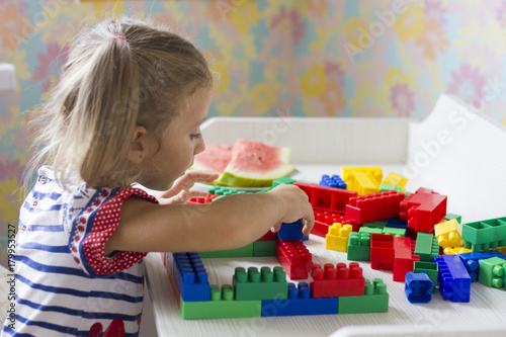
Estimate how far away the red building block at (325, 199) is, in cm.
165.9
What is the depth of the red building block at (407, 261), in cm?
143.6
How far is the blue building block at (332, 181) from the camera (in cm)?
176.8
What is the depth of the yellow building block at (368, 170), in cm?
181.7
